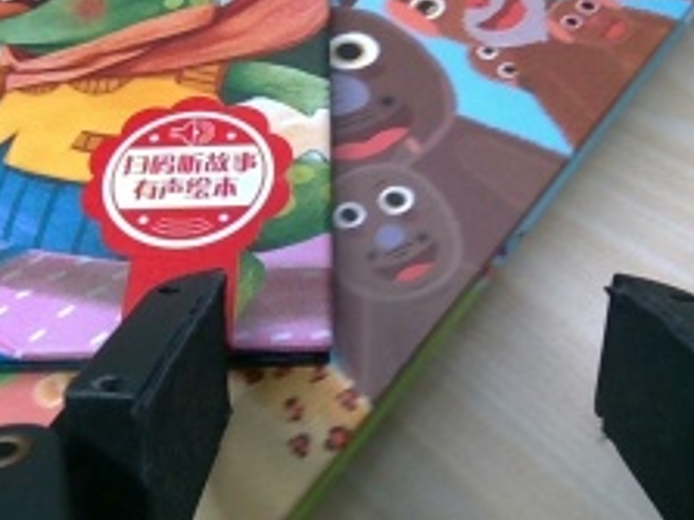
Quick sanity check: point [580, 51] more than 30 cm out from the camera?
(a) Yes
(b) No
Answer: b
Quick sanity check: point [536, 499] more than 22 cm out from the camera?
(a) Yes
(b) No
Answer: b
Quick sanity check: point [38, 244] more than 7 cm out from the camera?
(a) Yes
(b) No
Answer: a
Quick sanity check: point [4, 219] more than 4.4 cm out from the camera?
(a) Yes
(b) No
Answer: a
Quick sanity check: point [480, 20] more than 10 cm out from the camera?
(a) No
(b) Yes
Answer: b
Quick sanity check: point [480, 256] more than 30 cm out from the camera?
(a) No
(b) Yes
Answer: a
